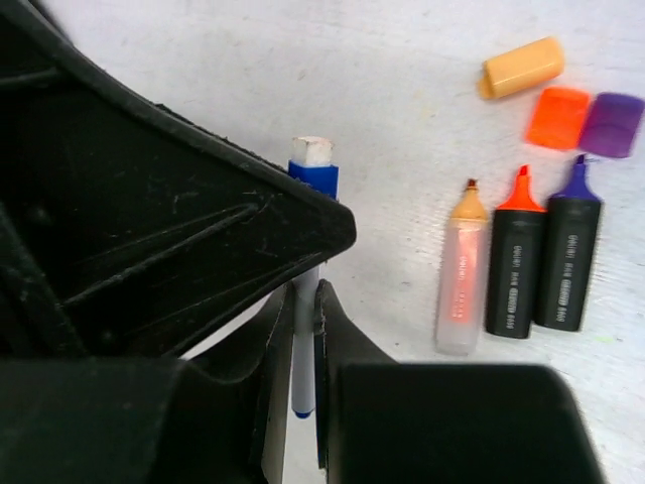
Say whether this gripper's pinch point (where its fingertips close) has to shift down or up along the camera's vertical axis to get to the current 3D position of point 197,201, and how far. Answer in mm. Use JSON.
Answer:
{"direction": "up", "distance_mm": 28}

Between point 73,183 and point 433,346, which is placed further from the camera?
point 433,346

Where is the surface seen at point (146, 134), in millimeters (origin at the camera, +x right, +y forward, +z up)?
(-38, 84, 24)

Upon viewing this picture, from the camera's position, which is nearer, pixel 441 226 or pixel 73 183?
pixel 73 183

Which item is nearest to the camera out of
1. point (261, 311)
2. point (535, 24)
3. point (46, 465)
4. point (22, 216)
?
point (46, 465)

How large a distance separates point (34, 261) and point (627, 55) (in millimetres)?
299

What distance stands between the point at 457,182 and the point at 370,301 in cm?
9.4

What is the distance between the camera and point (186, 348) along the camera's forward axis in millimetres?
94

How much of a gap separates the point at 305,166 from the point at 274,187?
0.014 metres

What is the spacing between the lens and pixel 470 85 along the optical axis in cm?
25.0

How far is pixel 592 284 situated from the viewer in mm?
224

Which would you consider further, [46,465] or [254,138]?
[254,138]

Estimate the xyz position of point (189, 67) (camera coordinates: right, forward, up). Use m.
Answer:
(-0.105, 0.309, 0.143)

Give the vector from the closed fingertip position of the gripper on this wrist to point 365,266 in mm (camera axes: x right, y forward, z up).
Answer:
(34, 112, 4)

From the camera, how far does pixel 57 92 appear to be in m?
0.075

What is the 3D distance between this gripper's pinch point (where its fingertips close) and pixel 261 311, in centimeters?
3.9

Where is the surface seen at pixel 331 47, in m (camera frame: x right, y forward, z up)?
(0.006, 0.277, 0.141)

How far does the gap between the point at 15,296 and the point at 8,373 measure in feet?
0.136

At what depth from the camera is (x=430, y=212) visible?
0.826ft

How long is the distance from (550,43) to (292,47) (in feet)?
0.548

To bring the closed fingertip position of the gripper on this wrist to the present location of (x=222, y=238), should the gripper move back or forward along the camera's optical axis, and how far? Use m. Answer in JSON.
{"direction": "back", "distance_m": 0.050}

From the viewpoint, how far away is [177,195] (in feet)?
0.299

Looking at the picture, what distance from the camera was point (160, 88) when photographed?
1.037 feet

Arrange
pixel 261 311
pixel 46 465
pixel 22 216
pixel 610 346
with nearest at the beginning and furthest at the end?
pixel 46 465 → pixel 22 216 → pixel 261 311 → pixel 610 346

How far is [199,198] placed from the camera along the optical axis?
3.71 inches

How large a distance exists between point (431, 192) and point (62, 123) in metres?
0.214

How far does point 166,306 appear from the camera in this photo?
3.72 inches
